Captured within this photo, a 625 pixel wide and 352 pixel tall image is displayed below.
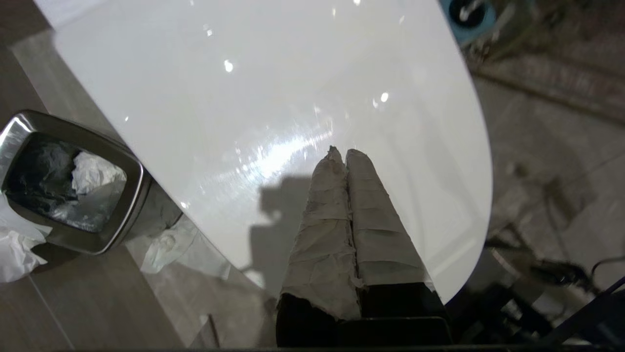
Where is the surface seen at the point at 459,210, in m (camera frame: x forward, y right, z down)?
(0.385, 0.180, 0.036)

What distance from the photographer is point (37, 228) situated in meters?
0.476

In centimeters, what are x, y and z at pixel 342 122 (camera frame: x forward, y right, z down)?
(36.3, 3.4, -6.6)

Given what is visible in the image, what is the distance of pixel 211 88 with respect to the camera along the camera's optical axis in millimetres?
352

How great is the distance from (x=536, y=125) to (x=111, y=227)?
1.021m

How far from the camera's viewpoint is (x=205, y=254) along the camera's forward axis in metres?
0.802

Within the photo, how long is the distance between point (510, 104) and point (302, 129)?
2.401 ft

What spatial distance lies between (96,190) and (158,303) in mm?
376

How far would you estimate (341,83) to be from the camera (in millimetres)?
361

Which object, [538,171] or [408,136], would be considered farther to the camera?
[538,171]

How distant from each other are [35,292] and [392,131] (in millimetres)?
607

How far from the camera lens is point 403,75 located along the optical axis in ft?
1.207

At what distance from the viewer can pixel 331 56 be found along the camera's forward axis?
35.9 centimetres

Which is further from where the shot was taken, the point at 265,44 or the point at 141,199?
the point at 141,199

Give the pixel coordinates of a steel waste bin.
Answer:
[117, 205]

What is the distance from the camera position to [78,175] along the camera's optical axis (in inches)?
23.99

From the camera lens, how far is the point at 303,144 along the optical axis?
0.360 meters

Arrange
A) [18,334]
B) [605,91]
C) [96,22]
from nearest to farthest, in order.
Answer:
[96,22]
[18,334]
[605,91]
